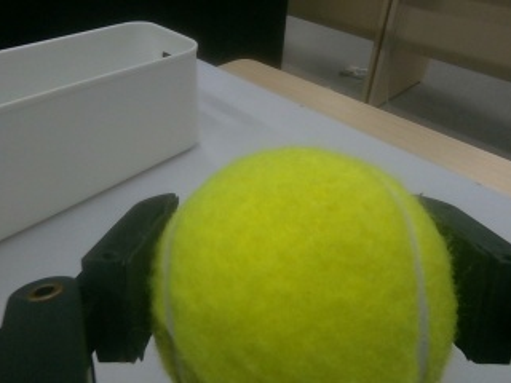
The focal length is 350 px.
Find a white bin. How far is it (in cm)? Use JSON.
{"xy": [55, 115], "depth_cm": 22.3}
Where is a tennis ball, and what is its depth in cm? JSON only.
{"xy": [301, 286], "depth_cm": 5.0}
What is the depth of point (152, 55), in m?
0.33
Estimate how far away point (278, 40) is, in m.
1.29
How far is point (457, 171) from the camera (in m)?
0.35
